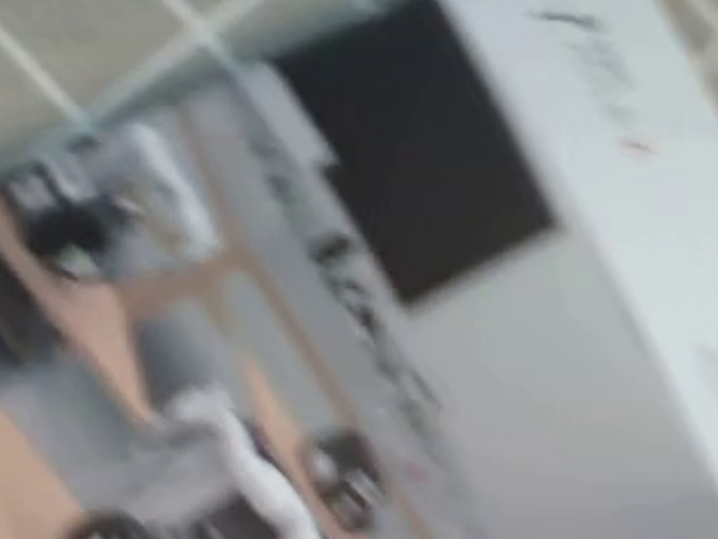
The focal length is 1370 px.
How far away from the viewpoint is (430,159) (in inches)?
14.36

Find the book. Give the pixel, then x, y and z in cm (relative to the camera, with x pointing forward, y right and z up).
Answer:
[457,397], at (35.2, 2.5, -3.3)

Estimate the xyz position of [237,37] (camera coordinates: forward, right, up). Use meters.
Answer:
(0.376, -0.032, 0.061)

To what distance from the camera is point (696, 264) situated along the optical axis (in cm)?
37.6

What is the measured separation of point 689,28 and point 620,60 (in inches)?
1.21

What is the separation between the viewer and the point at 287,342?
1.132ft

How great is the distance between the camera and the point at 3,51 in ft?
1.196

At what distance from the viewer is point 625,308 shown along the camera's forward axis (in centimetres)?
36.8

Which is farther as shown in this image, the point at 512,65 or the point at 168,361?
the point at 512,65

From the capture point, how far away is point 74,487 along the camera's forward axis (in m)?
0.327

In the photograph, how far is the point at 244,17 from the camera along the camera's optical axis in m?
0.378

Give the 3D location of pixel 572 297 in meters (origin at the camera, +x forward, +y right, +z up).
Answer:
(0.365, 0.057, -0.007)

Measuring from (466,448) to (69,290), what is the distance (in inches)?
4.13

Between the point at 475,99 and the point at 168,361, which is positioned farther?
the point at 475,99

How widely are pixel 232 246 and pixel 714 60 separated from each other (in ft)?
0.504

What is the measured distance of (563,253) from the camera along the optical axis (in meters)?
0.366

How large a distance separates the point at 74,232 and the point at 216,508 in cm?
7.5
